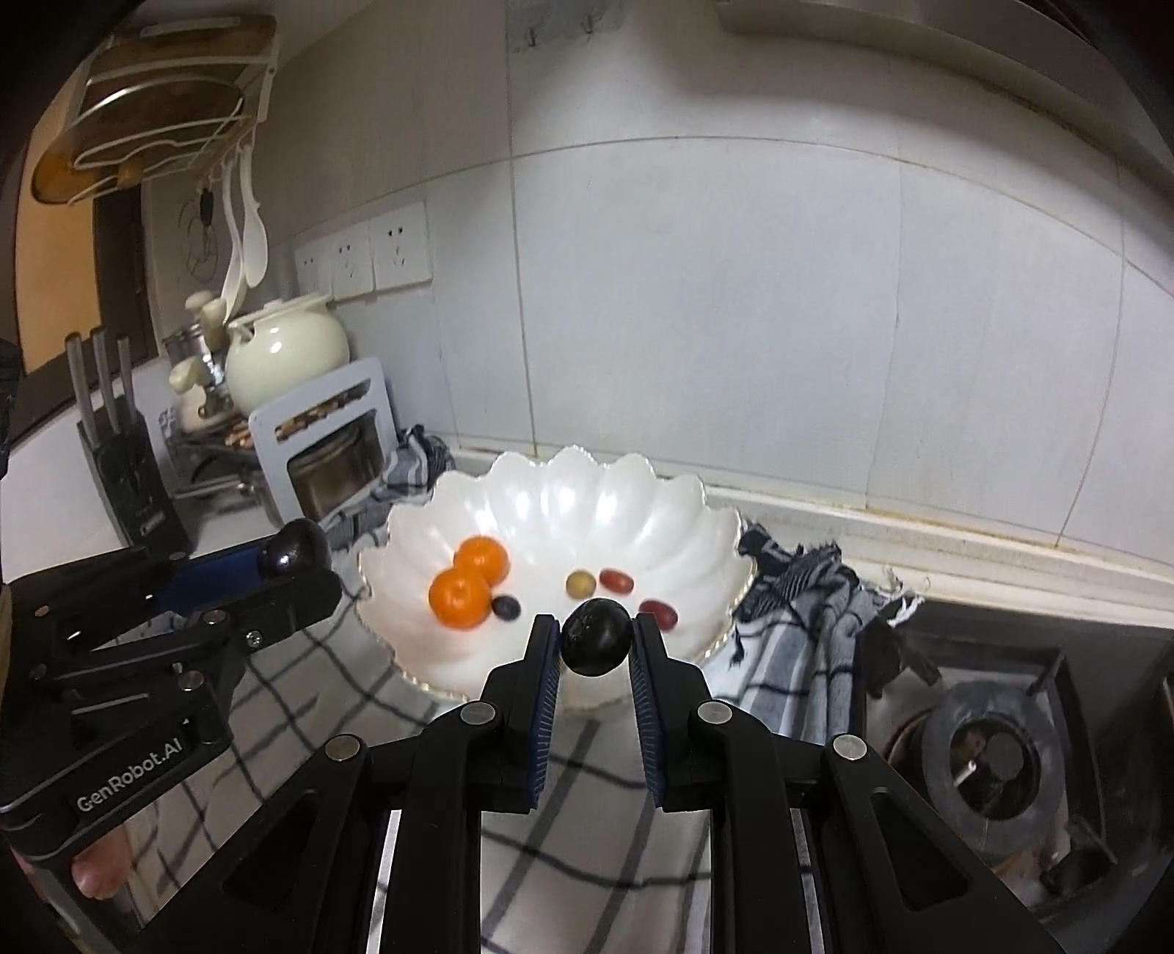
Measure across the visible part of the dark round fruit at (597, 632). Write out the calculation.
Physical size ≈ 2.2 cm
Endpoints: (591, 677), (602, 598)
Apparent size = √((602 − 591)² + (677 − 598)²) = 80 px
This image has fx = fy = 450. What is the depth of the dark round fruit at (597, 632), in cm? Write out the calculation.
Depth = focal length × physical size ÷ apparent size = 450 × 2.2 ÷ 80 = 12.4 cm
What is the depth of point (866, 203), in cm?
24.1
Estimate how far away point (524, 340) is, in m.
0.419
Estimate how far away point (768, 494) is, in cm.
40.5
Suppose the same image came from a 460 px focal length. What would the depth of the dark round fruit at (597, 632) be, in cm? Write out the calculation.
Depth = focal length × physical size ÷ apparent size = 460 × 2.2 ÷ 80 = 12.7 cm
